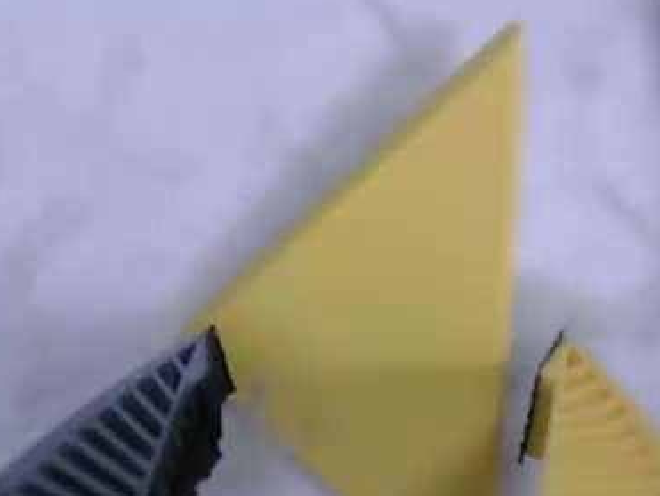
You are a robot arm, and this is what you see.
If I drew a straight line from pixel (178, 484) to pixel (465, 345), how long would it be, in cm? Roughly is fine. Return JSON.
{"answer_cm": 5}
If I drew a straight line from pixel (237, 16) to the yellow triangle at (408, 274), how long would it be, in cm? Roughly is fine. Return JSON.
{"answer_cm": 4}
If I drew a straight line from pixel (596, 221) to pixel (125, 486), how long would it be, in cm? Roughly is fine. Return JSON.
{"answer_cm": 8}
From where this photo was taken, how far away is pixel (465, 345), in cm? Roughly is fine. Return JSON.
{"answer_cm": 12}
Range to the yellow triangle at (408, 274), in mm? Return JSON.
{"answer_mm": 117}
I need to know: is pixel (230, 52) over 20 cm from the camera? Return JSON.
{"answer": false}
